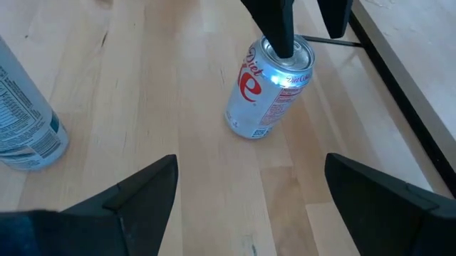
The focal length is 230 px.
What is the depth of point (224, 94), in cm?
32.5
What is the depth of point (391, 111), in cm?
39.4
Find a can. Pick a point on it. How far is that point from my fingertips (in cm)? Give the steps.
Where the fingertips would meet: pixel (251, 168), depth ≈ 10.9 cm
Can: pixel (274, 77), depth ≈ 20.8 cm
Ahead = object depth - fingertip depth = 20.8 - 10.9 = 9.9 cm
Right of the fingertips ≈ 3.1 cm
Down from the fingertips ≈ -6.4 cm
Straight-line distance = √(ahead² + right² + down²) = √(9.9² + 3.1² + (-6.4)²) = 12.2 cm
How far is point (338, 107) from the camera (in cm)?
36.6
